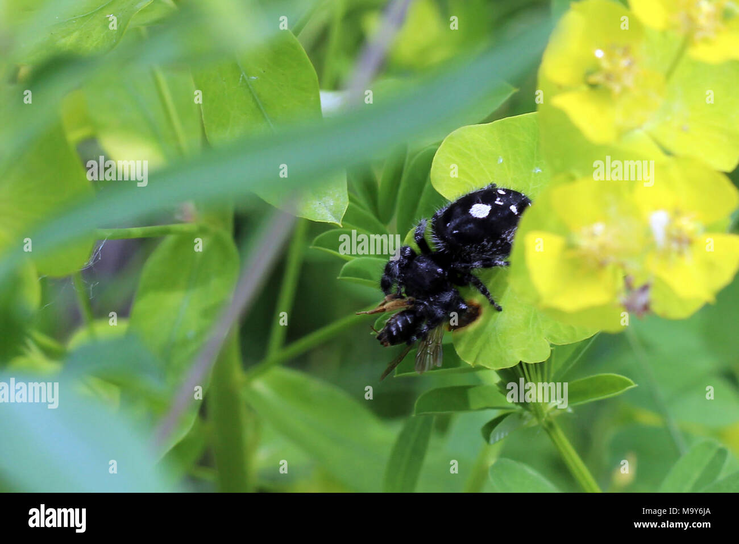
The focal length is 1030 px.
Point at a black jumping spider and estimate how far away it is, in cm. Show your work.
Pixel: (447, 271)
Opposite edges: (382, 376), (503, 189)
Apparent size = sqrt((503 - 382)**2 + (376 - 189)**2) = 223 px
Actual size ~ 1.6 cm
Distance from the camera = focal length * actual size / apparent size = 1030 * 1.6 / 223 = 7.4 cm
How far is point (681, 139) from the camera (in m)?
0.06
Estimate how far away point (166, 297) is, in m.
0.09
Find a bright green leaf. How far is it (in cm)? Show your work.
Pixel: (268, 110)
Opposite edges: (239, 56), (329, 222)
Apparent size = sqrt((329 - 239)**2 + (222 - 56)**2) = 189 px
Actual size ~ 1.3 cm
Distance from the camera = focal length * actual size / apparent size = 1030 * 1.3 / 189 = 7.1 cm
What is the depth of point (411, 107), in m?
0.05
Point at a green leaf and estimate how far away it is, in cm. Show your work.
Pixel: (528, 177)
Opposite edges: (486, 124), (515, 364)
Apparent size = sqrt((515 - 486)**2 + (364 - 124)**2) = 242 px
Actual size ~ 1.6 cm
Distance from the camera = focal length * actual size / apparent size = 1030 * 1.6 / 242 = 6.8 cm
